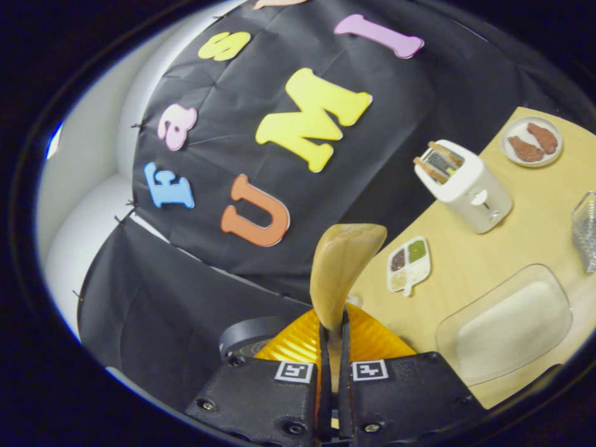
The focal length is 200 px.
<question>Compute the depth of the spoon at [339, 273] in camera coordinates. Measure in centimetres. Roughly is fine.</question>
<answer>9 cm</answer>
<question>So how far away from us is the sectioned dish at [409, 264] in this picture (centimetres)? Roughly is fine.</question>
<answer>51 cm</answer>
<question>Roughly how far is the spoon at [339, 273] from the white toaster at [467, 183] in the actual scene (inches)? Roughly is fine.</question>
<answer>14 in</answer>
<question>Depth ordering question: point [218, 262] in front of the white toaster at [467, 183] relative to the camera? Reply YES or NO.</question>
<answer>NO</answer>
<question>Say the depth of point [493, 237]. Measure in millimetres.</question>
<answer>279 mm</answer>
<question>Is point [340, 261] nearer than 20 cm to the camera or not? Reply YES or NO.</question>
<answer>YES</answer>
